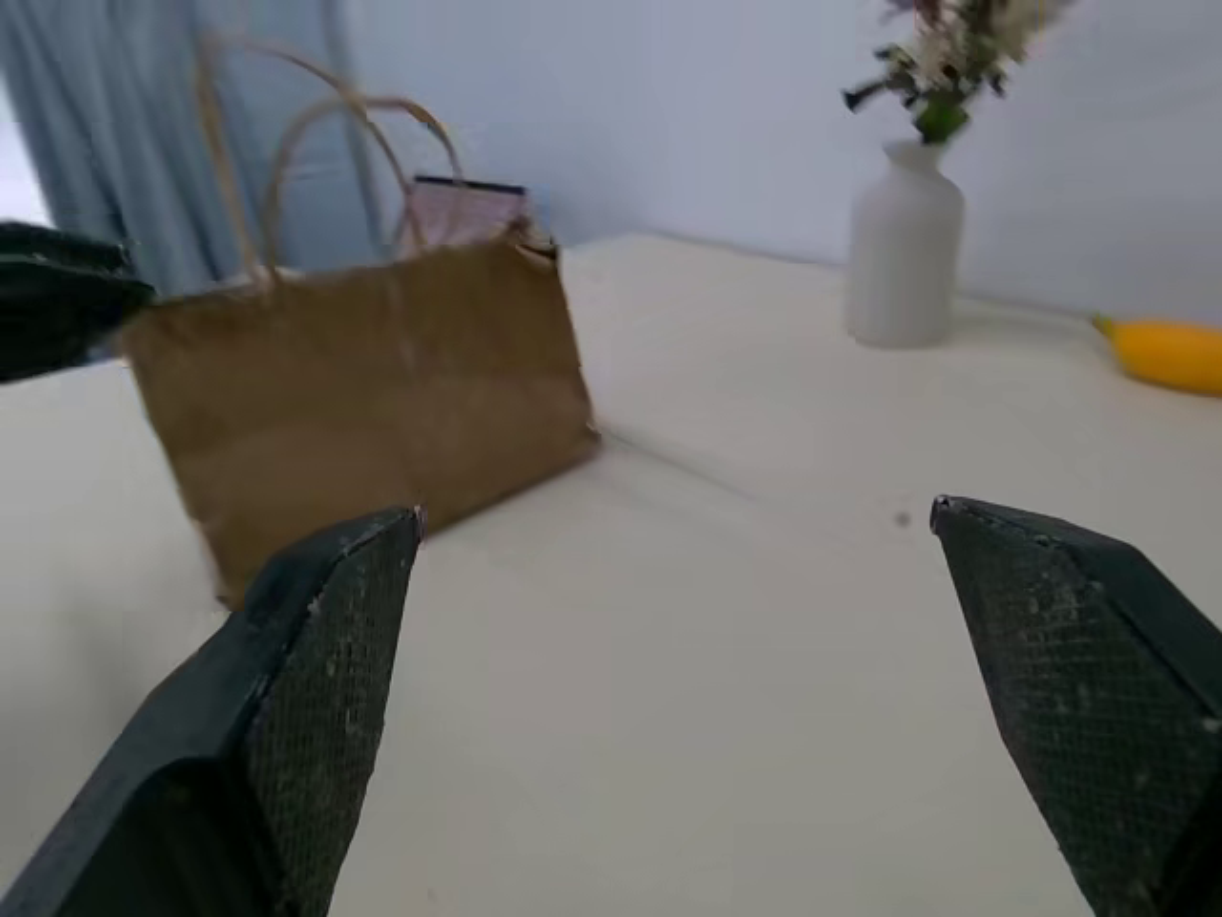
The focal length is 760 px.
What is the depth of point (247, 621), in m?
0.068
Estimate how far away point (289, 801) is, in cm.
6.4
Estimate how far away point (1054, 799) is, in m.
0.075
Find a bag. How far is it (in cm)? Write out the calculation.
Location: (350, 415)
Opposite edges: (143, 393), (528, 235)
Apparent size = √((528 - 143)² + (393 - 235)²) = 416 px
True size ≈ 18.5 cm
Distance = focal length × true size / apparent size = 760 × 18.5 / 416 = 33.8 cm
